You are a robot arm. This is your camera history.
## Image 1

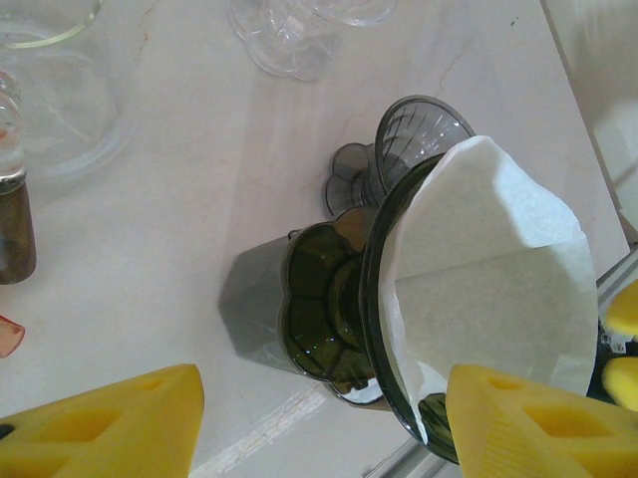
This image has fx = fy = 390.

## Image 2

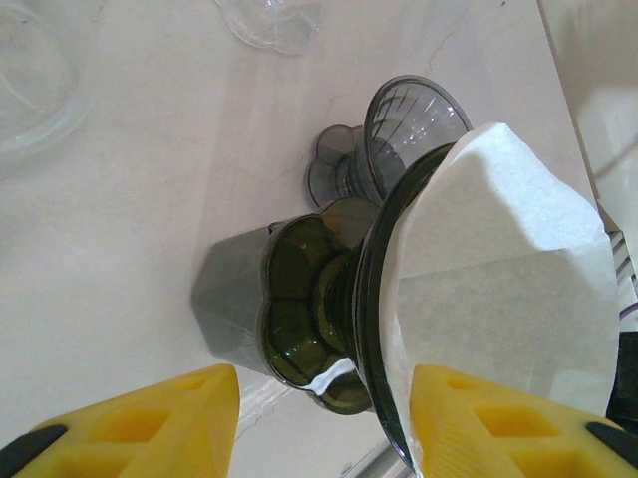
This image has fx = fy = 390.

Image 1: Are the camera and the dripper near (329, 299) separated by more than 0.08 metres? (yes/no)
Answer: yes
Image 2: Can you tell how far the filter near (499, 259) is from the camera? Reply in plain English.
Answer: The filter near (499, 259) sits about 0.142 metres away.
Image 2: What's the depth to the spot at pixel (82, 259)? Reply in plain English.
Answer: Depth: 0.209 metres.
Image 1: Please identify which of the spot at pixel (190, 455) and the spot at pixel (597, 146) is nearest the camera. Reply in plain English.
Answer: The nearer one is the spot at pixel (190, 455).
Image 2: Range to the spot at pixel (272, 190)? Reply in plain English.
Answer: The spot at pixel (272, 190) sits about 0.277 metres away.
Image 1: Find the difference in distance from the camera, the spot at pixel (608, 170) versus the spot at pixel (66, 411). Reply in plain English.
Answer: The spot at pixel (608, 170) is farther by 0.527 metres.
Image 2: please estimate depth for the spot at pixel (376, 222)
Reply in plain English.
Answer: The depth is 0.099 metres.
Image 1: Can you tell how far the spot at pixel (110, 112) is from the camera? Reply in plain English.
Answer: Its depth is about 0.246 metres.
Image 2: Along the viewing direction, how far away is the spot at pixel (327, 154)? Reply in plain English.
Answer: Its depth is about 0.291 metres.
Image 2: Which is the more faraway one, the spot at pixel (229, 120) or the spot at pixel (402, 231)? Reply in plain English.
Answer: The spot at pixel (229, 120), it's more distant.
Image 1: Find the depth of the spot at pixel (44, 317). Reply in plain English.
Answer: It's roughly 0.211 metres from the lens.
